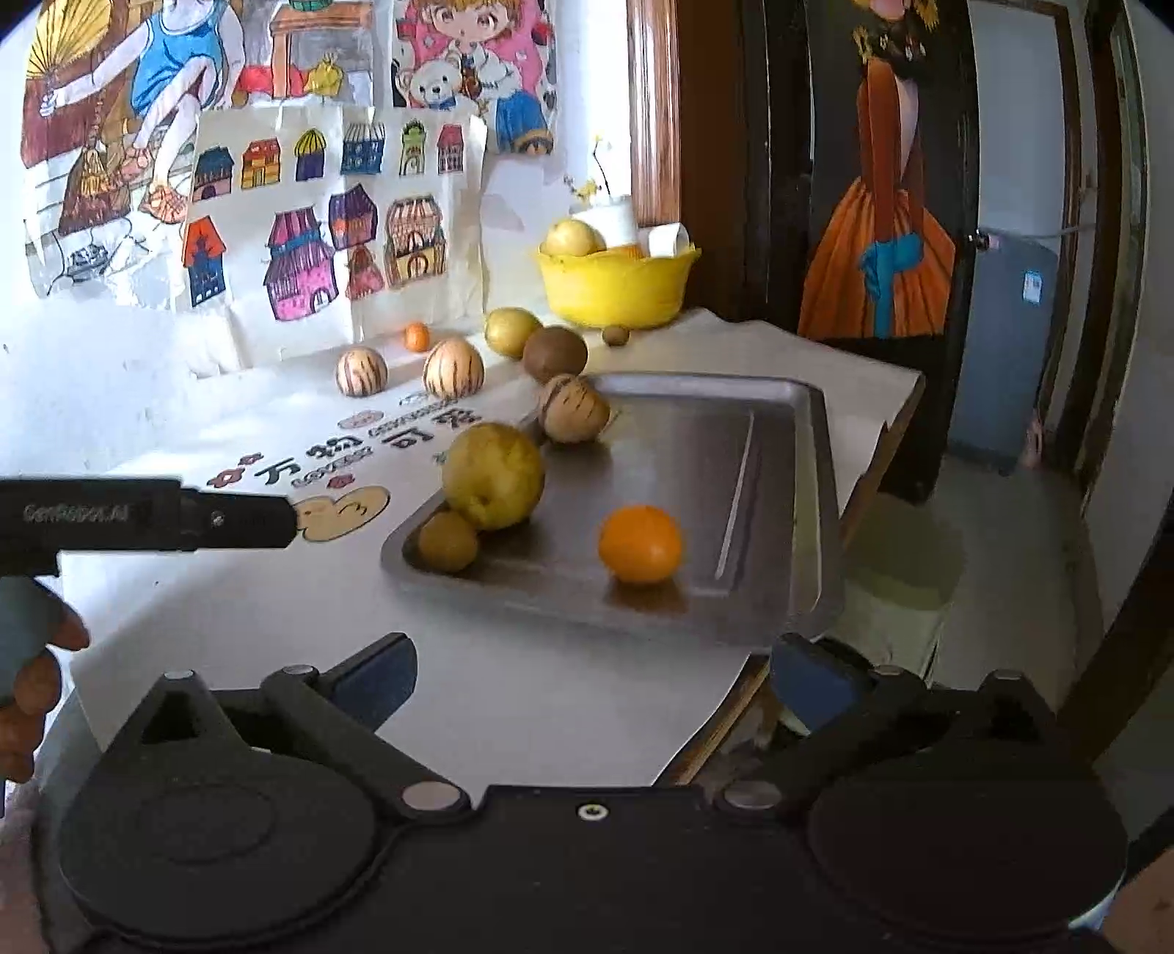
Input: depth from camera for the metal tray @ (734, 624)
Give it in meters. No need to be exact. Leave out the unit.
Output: 0.20
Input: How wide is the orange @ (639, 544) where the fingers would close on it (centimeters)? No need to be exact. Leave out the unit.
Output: 3
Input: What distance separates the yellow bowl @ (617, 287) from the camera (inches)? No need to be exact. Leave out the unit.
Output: 23
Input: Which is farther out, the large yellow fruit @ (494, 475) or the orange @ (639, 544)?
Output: large yellow fruit
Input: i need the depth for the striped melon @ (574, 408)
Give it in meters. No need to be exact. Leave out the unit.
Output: 0.34
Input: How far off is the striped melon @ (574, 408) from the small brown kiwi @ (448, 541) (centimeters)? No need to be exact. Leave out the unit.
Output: 14
